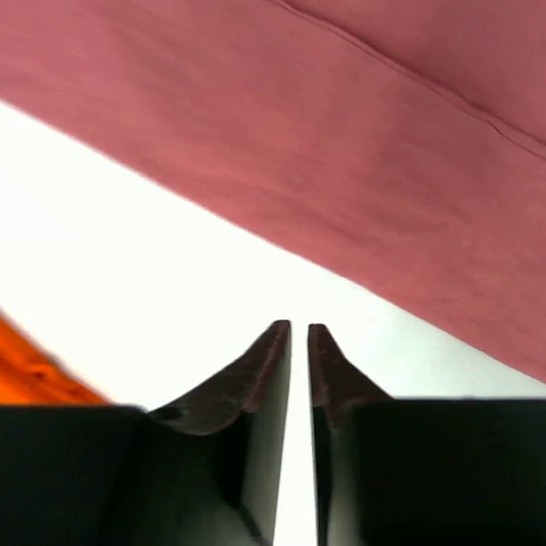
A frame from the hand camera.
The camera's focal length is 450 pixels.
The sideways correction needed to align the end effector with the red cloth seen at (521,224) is 11 cm to the right.
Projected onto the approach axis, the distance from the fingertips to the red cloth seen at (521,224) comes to 8 cm.
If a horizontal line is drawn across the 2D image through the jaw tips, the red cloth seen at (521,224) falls above it.
